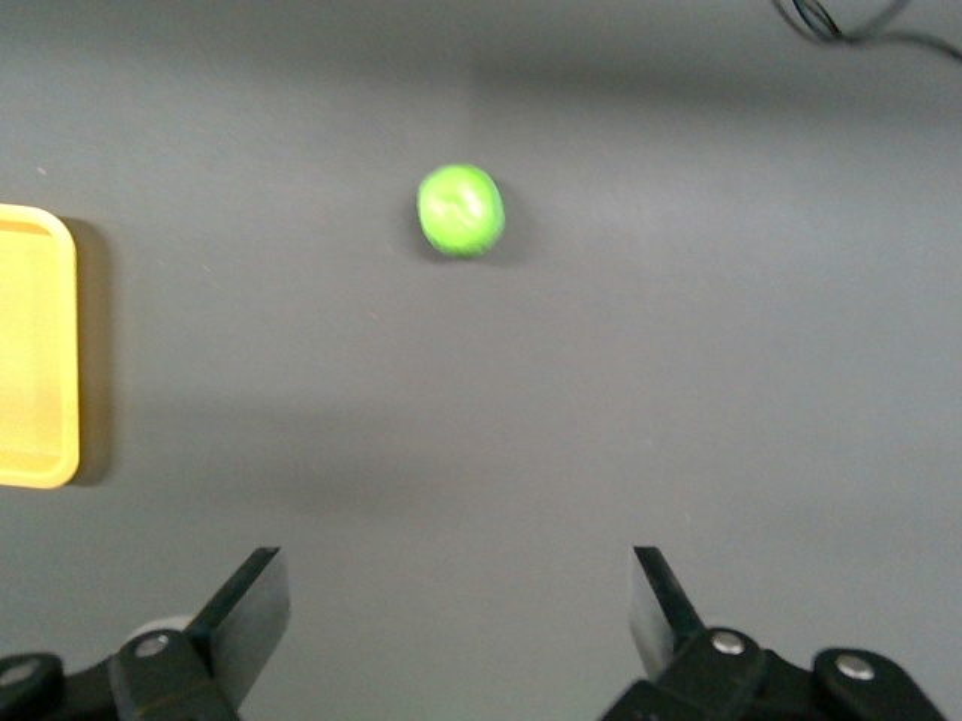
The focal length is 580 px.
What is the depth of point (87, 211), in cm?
53.5
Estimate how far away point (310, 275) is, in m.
0.541
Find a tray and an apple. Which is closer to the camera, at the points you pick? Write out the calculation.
Tray: pixel (35, 349), depth ≈ 55.7 cm
Apple: pixel (459, 209), depth ≈ 46.3 cm
Depths: 46.3 < 55.7
Closer: apple
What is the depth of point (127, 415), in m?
0.566
